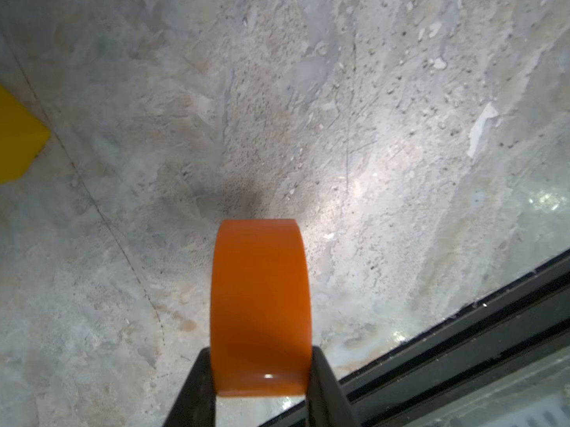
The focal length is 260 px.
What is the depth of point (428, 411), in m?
0.178
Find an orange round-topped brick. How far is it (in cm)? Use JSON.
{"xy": [261, 321], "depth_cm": 7.9}
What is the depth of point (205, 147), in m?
0.128
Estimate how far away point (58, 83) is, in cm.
12.1
